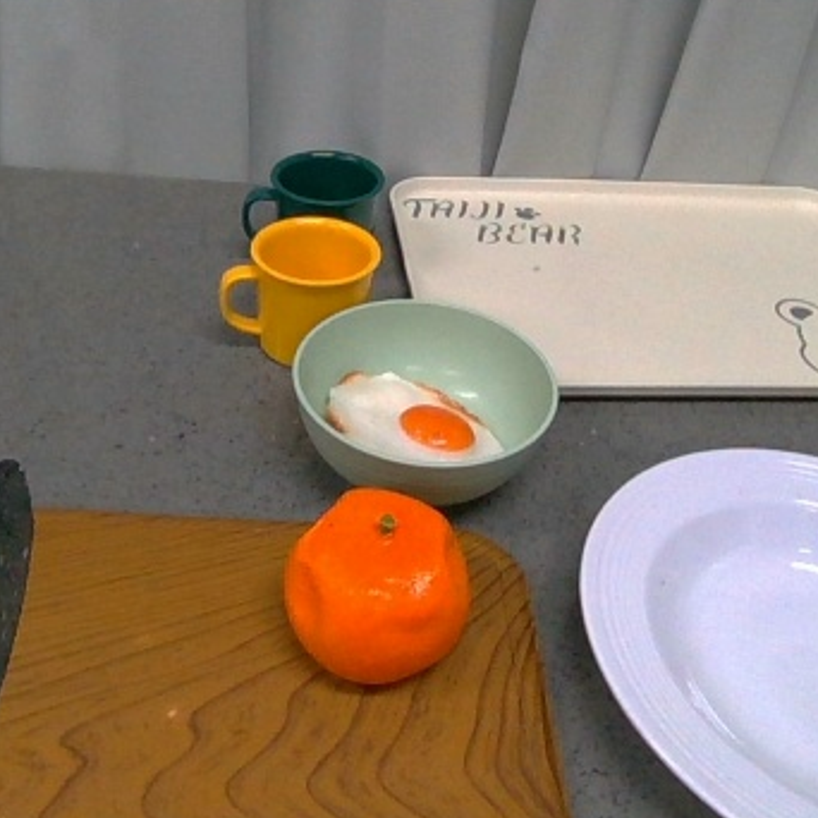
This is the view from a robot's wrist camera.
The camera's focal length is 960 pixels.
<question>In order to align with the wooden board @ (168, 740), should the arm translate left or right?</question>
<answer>The answer is left.</answer>
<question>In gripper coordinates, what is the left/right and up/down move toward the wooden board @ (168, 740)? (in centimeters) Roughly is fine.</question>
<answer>Move 7 centimeters to the left and 25 centimeters down.</answer>
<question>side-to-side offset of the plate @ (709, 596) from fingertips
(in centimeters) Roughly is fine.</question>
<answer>Should be 16 centimeters to the right.</answer>
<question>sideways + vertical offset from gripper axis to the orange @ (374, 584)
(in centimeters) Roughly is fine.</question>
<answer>The sideways and vertical offset from the gripper's axis to the orange @ (374, 584) is 1 centimeter to the right and 19 centimeters down.</answer>
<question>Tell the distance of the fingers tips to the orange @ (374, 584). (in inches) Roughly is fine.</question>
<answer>Distance is 10 inches.</answer>
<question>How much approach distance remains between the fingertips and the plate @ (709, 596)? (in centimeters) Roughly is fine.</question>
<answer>Approx. 23 centimeters.</answer>
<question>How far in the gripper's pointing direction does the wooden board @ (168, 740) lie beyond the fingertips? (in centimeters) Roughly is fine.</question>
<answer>15 centimeters in the pointing direction.</answer>
